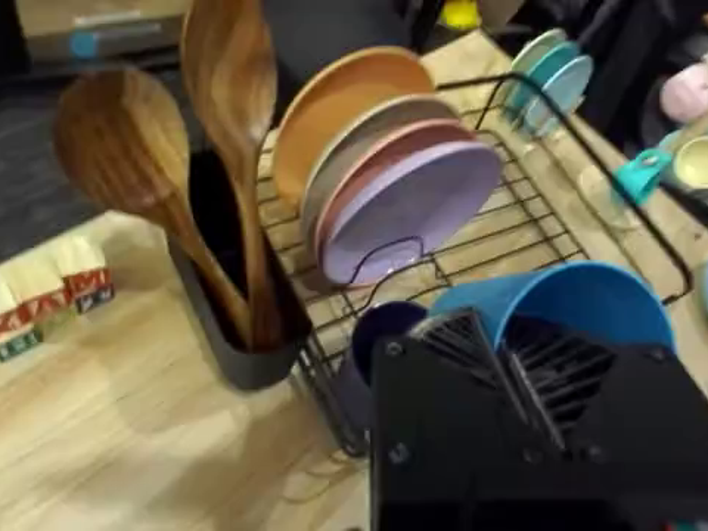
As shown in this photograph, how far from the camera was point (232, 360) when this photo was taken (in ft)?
1.101

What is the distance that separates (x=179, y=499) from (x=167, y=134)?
250mm

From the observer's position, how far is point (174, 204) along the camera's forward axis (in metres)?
0.310

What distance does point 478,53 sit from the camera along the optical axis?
2.480 feet

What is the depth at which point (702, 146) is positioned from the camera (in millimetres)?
580

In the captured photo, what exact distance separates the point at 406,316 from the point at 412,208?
135mm

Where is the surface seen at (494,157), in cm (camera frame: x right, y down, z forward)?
(11.1, -8.6, 42.4)

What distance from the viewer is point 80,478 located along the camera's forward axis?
36.6 centimetres

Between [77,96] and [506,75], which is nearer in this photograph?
[77,96]

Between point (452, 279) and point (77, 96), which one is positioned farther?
point (452, 279)

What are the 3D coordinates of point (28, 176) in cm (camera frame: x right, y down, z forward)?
(-81.9, -22.5, 136.6)

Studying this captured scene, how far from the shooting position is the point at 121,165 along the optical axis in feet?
0.938

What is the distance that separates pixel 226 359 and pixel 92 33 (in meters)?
1.492

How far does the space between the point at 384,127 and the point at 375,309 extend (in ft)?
0.459

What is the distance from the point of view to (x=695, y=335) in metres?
0.621

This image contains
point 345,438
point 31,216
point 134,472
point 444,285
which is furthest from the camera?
point 31,216

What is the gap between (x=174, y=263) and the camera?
0.422m

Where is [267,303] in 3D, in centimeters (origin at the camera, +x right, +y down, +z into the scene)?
(-5.8, 2.5, 36.3)

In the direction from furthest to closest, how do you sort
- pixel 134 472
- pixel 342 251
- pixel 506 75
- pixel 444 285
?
pixel 506 75 > pixel 444 285 > pixel 342 251 > pixel 134 472

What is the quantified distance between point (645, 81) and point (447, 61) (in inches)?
26.83

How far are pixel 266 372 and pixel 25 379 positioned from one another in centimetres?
18.1

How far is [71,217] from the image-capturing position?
4.411 ft

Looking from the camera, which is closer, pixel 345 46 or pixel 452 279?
pixel 452 279
